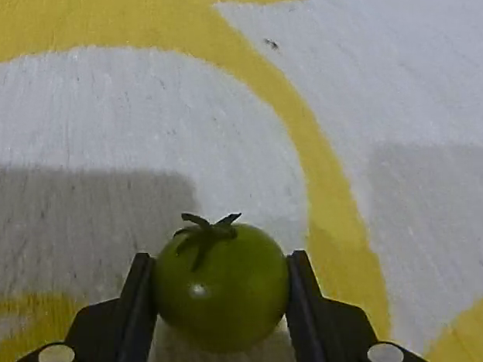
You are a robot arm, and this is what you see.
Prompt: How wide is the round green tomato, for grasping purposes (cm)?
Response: 3.3 centimetres

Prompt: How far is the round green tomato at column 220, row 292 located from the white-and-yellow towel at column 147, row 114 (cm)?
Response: 7.3 centimetres

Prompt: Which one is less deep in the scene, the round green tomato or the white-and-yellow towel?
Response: the round green tomato

